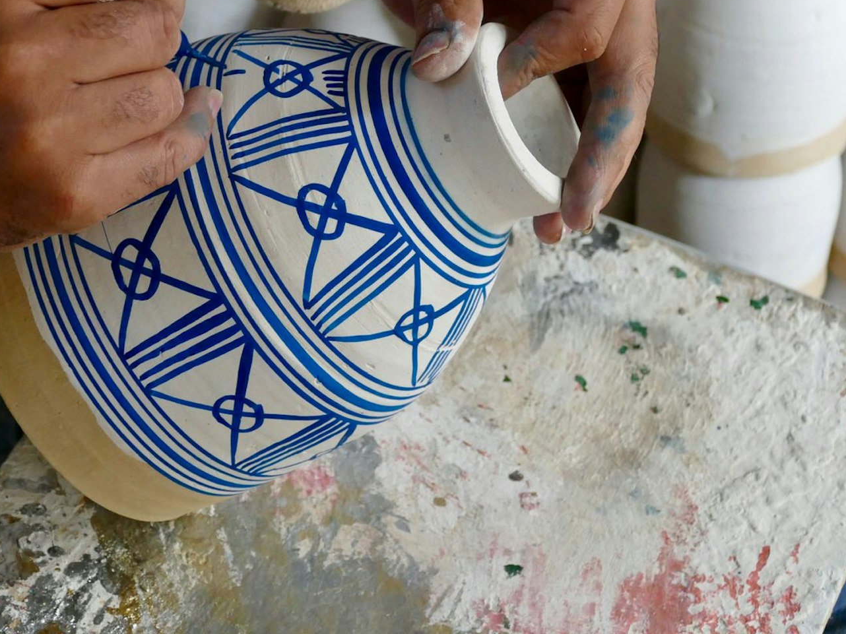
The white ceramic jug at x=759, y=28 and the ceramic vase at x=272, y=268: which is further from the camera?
white ceramic jug

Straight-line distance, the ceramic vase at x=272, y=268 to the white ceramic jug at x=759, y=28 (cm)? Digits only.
35.9

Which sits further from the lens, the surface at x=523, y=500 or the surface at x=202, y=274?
surface at x=523, y=500

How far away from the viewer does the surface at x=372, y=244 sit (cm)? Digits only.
61.0

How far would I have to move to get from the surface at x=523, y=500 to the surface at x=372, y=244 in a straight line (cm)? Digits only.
16.4

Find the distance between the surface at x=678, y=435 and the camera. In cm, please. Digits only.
73.8

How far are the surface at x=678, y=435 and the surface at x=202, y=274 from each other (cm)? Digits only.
23.7

